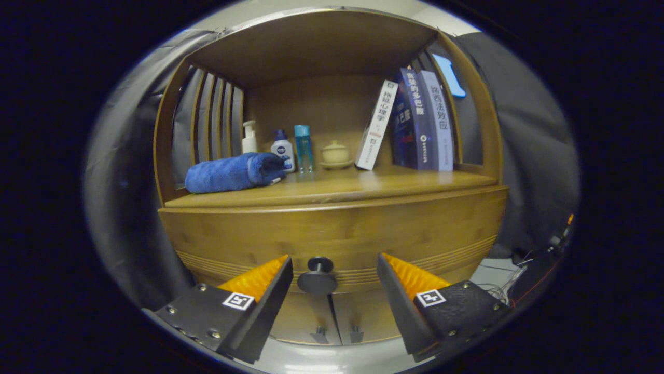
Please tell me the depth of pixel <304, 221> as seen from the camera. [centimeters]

It's about 16.9 centimeters away.

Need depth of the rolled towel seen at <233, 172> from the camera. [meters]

0.223 meters.

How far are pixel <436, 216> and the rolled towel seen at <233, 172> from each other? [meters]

Best guess: 0.285 meters.

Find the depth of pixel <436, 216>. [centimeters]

Somewhere near 17.2 centimeters.

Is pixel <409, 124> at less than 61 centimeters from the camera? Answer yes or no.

yes

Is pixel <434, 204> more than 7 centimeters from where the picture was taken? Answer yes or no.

yes

